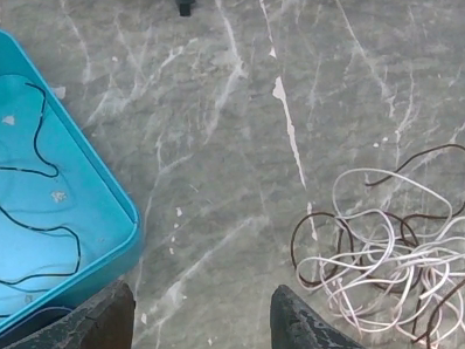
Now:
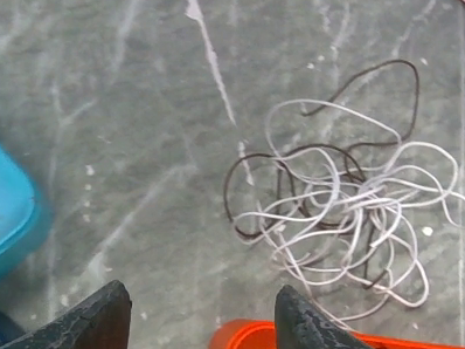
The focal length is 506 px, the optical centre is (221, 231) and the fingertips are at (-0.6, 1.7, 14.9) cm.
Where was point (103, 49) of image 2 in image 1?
[201, 116]
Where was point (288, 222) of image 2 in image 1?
[344, 273]
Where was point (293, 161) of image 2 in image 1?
[354, 222]
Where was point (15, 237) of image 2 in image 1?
[110, 257]
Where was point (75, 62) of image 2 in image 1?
[177, 124]
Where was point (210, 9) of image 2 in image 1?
[293, 92]
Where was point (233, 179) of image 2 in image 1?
[299, 233]
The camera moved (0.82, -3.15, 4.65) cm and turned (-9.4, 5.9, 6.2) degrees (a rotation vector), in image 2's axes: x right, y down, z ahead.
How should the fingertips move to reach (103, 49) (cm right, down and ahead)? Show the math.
Same point in image 1: (201, 116)
Lens distortion: small
With the camera's turn undone = (201, 116) rotated by (9.4, -5.9, -6.2) degrees = (128, 29)
Disparity in x = 128 − 103 = 25 px
Pixels from centre = 128 − 221 = -93 px
Depth = (focal length × move right − pixels from centre × move ahead) ÷ disparity = (506 × 0.82 − (-93) × 4.65) ÷ 25 = (414.92 − (-432.45)) ÷ 25 = 847.37 ÷ 25 = 33.9 cm
Right of the camera = (x − centre x) × depth ÷ focal length = (103 − 221) × 33.9 ÷ 506 = -7.9 cm
Down from the camera = (y − centre y) × depth ÷ focal length = (49 − 231) × 33.9 ÷ 506 = -12.2 cm
Offset = (right, down, depth) − fingertips = (-7.9, -12.2, 33.9) − (-0.6, 1.7, 14.9) = (-7.3, -13.9, 19.0) cm
Between the fingers? no
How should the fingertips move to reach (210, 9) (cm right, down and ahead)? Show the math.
Same point in image 1: (293, 92)
Lens distortion: small
With the camera's turn undone = (293, 92) rotated by (9.4, -5.9, -6.2) degrees = (222, -5)
Disparity in y = -5 − 9 = -14 px
Pixels from centre = -5 − 231 = -236 px
Depth = (focal length × move down − pixels from centre × move ahead) ÷ disparity = (506 × (-3.15) − (-236) × 4.65) ÷ (-14) = (-1593.9 − (-1097.4)) ÷ (-14) = -496.5 ÷ (-14) = 35.5 cm
Right of the camera = (x − centre x) × depth ÷ focal length = (210 − 221) × 35.5 ÷ 506 = -0.8 cm
Down from the camera = (y − centre y) × depth ÷ focal length = (9 − 231) × 35.5 ÷ 506 = -15.6 cm
Offset = (right, down, depth) − fingertips = (-0.8, -15.6, 35.5) − (-0.6, 1.7, 14.9) = (-0.2, -17.3, 20.6) cm
Between the fingers? no
